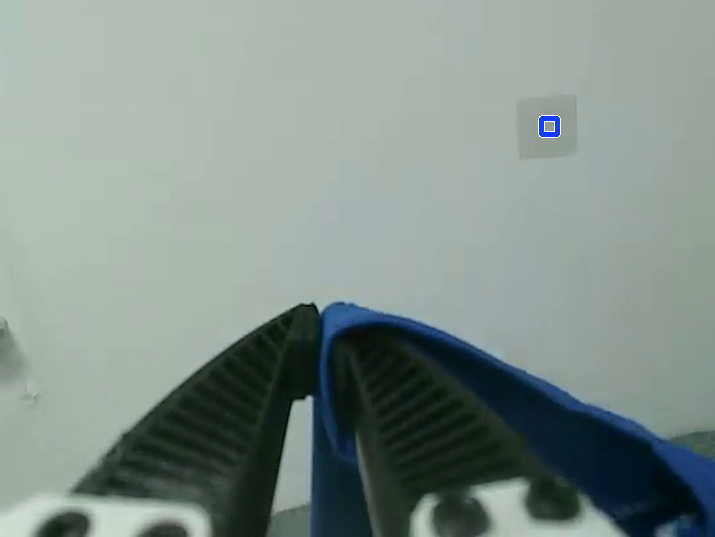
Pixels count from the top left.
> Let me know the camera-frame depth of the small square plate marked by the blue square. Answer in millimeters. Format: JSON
{"estimate_mm": 562}
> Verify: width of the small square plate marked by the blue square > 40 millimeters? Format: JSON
{"estimate": true}
